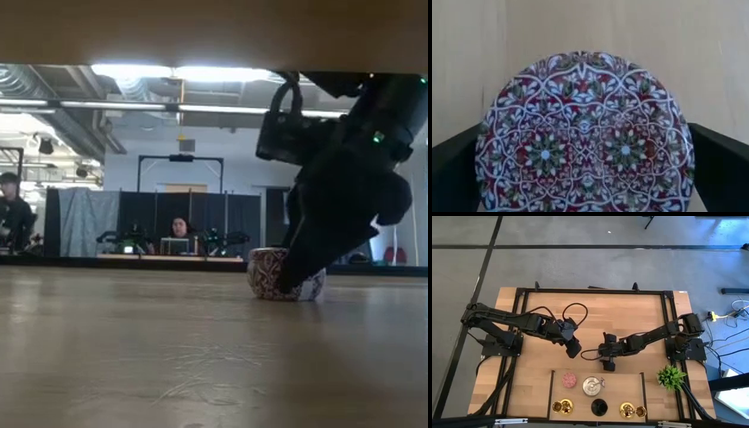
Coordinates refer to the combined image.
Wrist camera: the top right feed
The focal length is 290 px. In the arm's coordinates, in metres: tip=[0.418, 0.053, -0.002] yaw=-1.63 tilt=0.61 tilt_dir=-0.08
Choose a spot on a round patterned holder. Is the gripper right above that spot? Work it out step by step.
Round patterned holder: at (584, 149)
Going straight down, the gripper lands at: (592, 135)
Gap right in the picture ≈ -0.005 m
Gap up in the picture ≈ -0.006 m
Picture right, in the arm's axes = (cos(yaw), sin(yaw)) = (cos(-1.63), sin(-1.63)) = (-0.059, -0.998)
Picture up, in the arm's axes = (-sin(yaw), cos(yaw)) = (0.998, -0.059)
Move = gap right × picture right + gap up × picture up = -0.005 × (-0.059, -0.998) + (-0.006) × (0.998, -0.059) = (-0.006, 0.005) m
Goal = tip + move = (0.418, 0.053) + (-0.006, 0.005) = (0.412, 0.058) m
Length of the move = √((-0.006)² + 0.005²) = 0.008 m
Lined up (within 0.02 m)? 0.008 < 0.02, so yes
